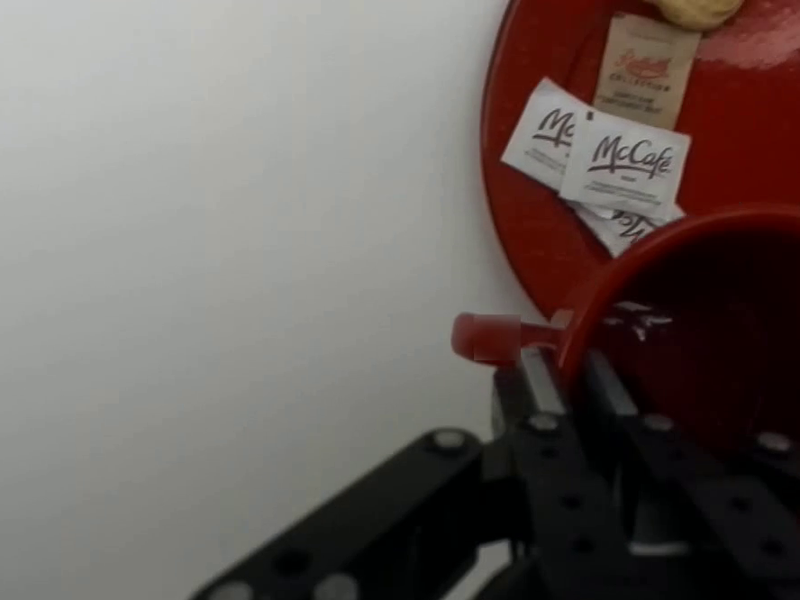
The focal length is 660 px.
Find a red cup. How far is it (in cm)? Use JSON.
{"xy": [762, 318], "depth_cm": 20.6}
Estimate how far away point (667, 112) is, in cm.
31.3
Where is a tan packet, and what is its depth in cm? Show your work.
Position in the image: (650, 48)
Edge pixels: (603, 58), (686, 82)
Apparent size = √((686 − 603)² + (82 − 58)²) = 86 px
Physical size ≈ 4.1 cm
Depth = focal length × physical size / apparent size = 660 × 4.1 / 86 = 31.5 cm
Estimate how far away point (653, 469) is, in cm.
11.5
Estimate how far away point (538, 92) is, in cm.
29.4
